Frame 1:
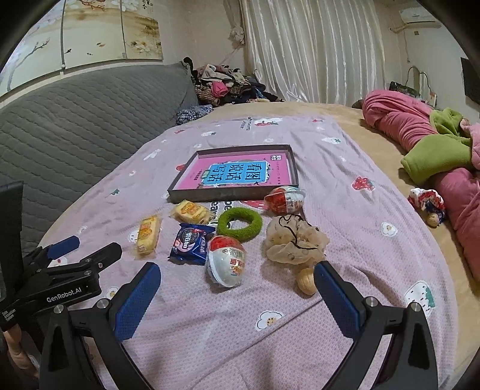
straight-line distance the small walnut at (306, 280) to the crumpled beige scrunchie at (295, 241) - 51 mm
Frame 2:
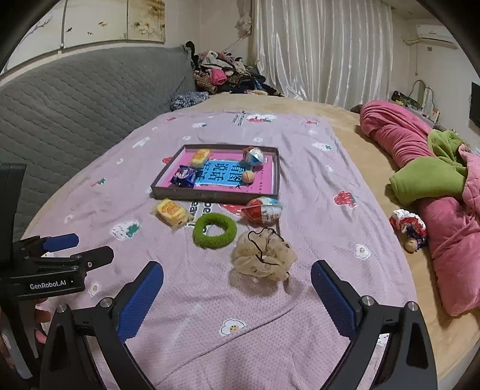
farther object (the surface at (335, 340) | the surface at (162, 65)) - the surface at (162, 65)
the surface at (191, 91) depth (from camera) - 1508 mm
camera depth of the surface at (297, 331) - 202 mm
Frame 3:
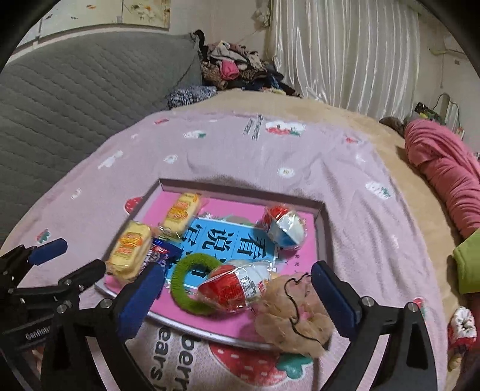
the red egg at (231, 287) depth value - 152 mm
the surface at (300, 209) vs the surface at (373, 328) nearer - the surface at (373, 328)
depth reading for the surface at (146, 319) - 181 mm
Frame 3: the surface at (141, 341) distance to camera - 158 mm
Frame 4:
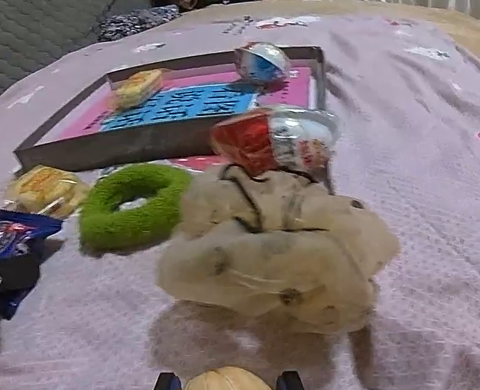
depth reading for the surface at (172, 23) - 1323 mm
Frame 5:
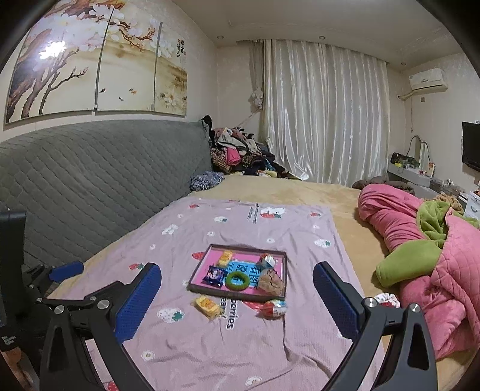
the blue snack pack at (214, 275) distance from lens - 579 mm
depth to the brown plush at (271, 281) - 513 mm
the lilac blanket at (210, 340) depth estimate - 373 mm
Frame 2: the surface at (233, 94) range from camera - 1505 mm
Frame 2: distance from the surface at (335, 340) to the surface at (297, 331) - 59 mm
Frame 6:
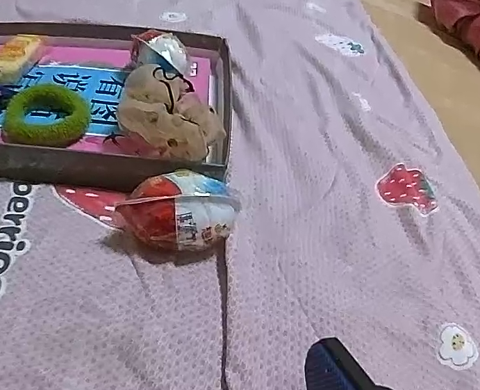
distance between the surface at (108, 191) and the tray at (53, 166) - 45 mm
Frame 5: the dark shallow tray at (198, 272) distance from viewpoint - 616 mm
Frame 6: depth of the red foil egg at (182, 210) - 248 mm
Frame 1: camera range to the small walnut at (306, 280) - 202 mm
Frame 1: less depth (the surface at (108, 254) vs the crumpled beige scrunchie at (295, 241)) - the surface at (108, 254)
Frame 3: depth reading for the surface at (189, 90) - 1004 mm
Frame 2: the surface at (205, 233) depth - 336 mm
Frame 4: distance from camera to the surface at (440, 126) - 285 mm
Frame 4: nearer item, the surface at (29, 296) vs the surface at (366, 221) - the surface at (366, 221)
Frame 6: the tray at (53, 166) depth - 296 mm
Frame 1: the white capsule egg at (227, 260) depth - 218 mm
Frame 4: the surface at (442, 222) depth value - 177 mm
